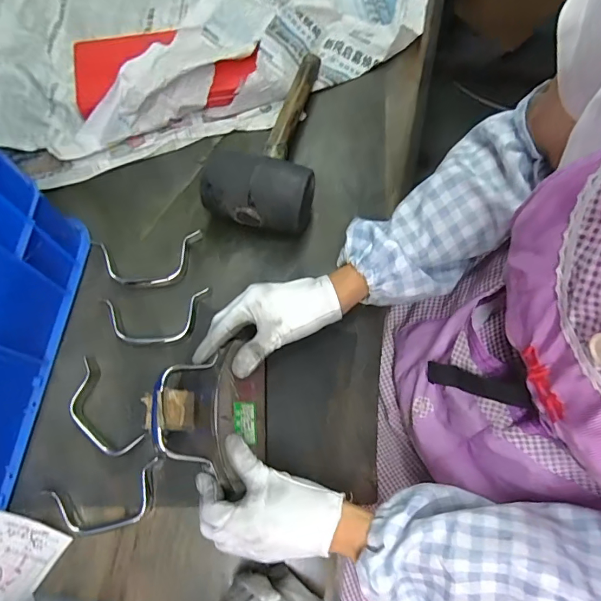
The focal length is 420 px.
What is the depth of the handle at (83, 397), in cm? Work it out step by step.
Edge pixels: (83, 358), (144, 441)
Actual size ≈ 10.8 cm
Apparent size = √((144 − 83)² + (441 − 358)²) = 103 px
Distance from the camera = focal length × actual size ÷ apparent size = 420 × 10.8 ÷ 103 = 44.0 cm
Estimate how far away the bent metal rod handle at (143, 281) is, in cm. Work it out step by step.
Edge pixels: (99, 249), (203, 235)
Actual size ≈ 11.8 cm
Apparent size = √((203 − 99)² + (249 − 235)²) = 105 px
Distance from the camera = focal length × actual size ÷ apparent size = 420 × 11.8 ÷ 105 = 47.2 cm
